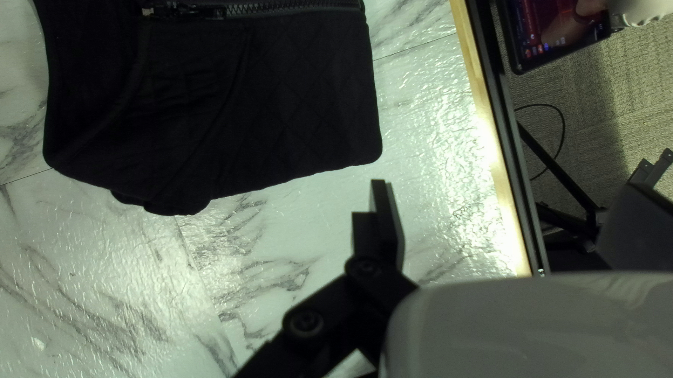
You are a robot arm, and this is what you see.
Estimate, in the real 3D scene, the distance from pixel x=633, y=360 to pixel x=190, y=230. In centimeters, please.
35.7 centimeters.
Is pixel x=447, y=289 at less than 5 centimeters from the camera? Yes or no?
No.
For this image, determine the depth of pixel x=190, y=230. In centimeters, please.
36.3 centimeters.
Can you tell how far pixel x=137, y=171 is from the camera? In centimeters, please.
31.0 centimeters.
Give an estimate of the distance between pixel x=137, y=171 and pixel x=144, y=83. In centimeters, please.
7.2 centimeters.
